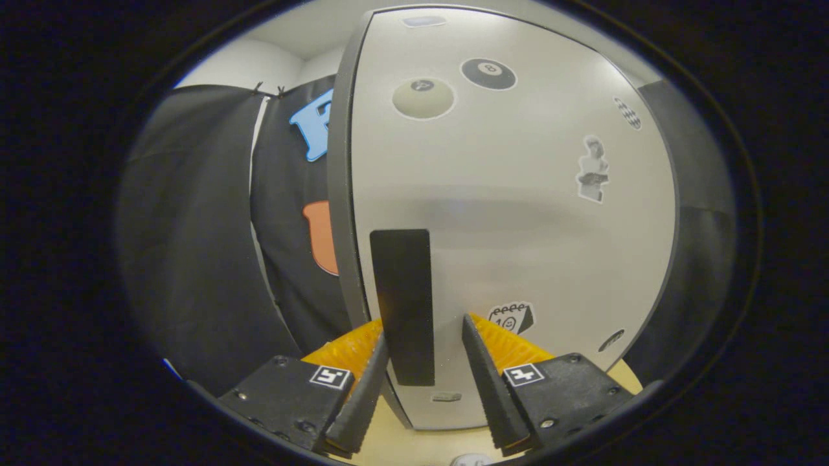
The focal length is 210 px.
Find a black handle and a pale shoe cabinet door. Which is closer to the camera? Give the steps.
Black handle: pixel (405, 303), depth ~ 11.2 cm
Pale shoe cabinet door: pixel (519, 214), depth ~ 13.7 cm
Depths: 11.2 < 13.7
Closer: black handle
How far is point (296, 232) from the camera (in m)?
0.664
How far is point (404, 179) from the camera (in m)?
0.136
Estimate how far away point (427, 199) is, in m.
0.138
